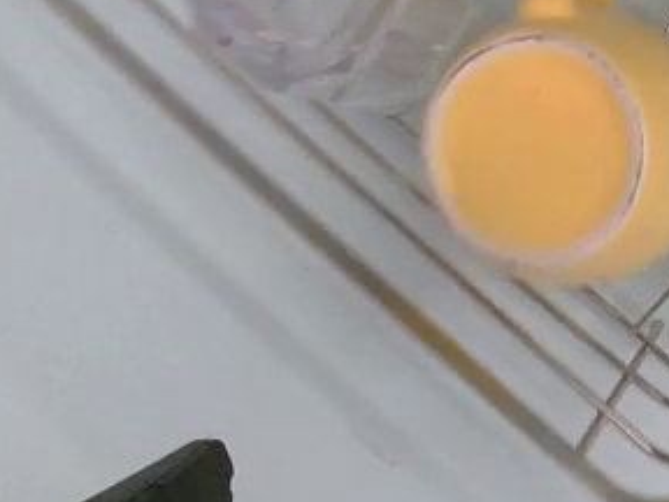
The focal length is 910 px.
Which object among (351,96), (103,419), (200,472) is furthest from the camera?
(103,419)

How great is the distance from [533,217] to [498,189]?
0.033ft

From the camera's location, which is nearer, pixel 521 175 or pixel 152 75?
pixel 521 175

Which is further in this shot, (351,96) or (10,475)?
(10,475)

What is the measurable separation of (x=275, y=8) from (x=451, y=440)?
19.5 cm

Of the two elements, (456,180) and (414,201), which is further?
(414,201)

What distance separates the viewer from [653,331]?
12.82 inches

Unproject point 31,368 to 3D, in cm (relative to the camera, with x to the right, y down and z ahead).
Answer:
(-14.0, 5.6, 45.5)

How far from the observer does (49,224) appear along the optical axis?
435mm

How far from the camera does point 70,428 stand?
452 mm

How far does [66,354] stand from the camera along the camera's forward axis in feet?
1.461

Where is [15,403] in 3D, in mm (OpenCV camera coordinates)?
(-151, 74, 464)

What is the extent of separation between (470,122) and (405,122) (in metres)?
0.150

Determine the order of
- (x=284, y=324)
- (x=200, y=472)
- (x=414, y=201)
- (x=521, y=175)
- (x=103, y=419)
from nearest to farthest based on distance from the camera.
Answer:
(x=200, y=472), (x=521, y=175), (x=414, y=201), (x=284, y=324), (x=103, y=419)

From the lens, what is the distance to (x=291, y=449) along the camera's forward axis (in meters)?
0.404

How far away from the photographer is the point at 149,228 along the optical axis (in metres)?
0.413

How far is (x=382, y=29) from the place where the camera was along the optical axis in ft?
0.792

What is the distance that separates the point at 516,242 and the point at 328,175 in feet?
0.578

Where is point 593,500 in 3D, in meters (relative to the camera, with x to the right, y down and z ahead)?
(0.103, 0.099, 0.347)

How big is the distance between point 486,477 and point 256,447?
0.350ft

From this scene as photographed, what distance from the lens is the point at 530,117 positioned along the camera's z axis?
7.78 inches

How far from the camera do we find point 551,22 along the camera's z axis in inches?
7.86

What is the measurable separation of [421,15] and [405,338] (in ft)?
0.508
